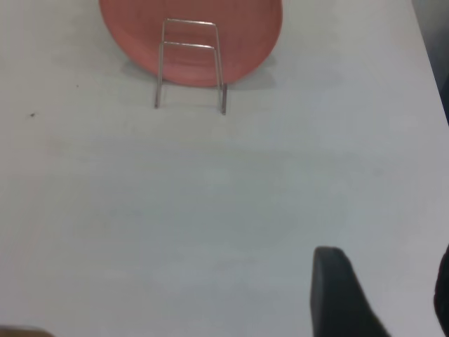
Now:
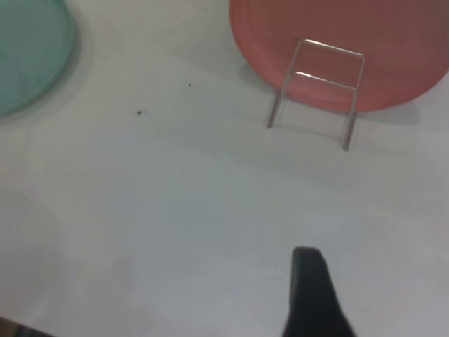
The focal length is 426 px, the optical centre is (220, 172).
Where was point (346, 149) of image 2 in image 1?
[224, 113]
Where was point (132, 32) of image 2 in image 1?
[15, 51]
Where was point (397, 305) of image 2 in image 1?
[288, 220]
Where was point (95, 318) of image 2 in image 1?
[19, 298]
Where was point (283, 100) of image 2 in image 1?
[163, 84]
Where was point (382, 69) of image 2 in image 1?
[235, 42]
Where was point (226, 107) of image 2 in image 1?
[114, 98]
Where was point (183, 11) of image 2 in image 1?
[60, 28]
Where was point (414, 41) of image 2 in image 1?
[253, 13]
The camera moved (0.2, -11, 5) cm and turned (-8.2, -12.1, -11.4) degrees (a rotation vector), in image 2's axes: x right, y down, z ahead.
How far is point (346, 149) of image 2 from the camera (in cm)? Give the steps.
Same point in image 1: (224, 113)
Lens distortion: small
With the camera's turn undone = (224, 113) rotated by (8.2, 12.1, 11.4) degrees = (335, 58)
Disparity in y = 58 - 149 = -91 px
Pixels from centre = 58 - 172 = -114 px
Depth = (focal length × move down - pixels from centre × move ahead) / disparity = (426 × (-11) - (-114) × 5) / (-91) = (-4686 - (-570)) / (-91) = -4116 / (-91) = 45.2 cm
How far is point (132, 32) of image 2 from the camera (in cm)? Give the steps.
Same point in image 1: (15, 51)
Lens distortion: small
With the camera's turn undone = (15, 51) rotated by (8.2, 12.1, 11.4) degrees = (141, -36)
Disparity in y = -36 - 32 = -68 px
Pixels from centre = -36 - 172 = -208 px
Depth = (focal length × move down - pixels from centre × move ahead) / disparity = (426 × (-11) - (-208) × 5) / (-68) = (-4686 - (-1040)) / (-68) = -3646 / (-68) = 53.6 cm
